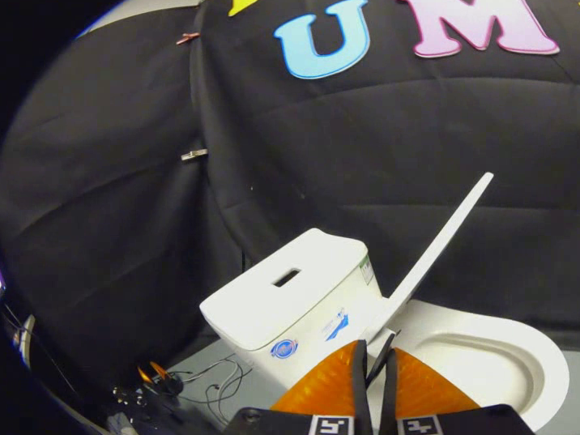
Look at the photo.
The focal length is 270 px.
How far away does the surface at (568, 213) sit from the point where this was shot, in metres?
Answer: Somewhere near 0.342m.
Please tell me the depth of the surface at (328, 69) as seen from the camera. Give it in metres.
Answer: Roughly 0.639m from the viewpoint.
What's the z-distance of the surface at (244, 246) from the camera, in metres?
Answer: Depth: 1.147m.
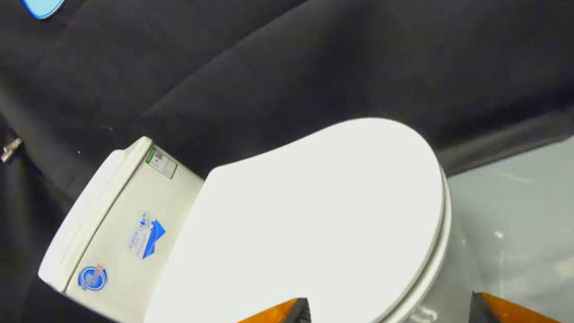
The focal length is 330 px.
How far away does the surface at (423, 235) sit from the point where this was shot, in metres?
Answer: Somewhere near 0.218m.
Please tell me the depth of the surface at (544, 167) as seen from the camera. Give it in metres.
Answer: Roughly 0.481m from the viewpoint.
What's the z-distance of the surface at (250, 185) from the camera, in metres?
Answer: Depth: 0.448m.
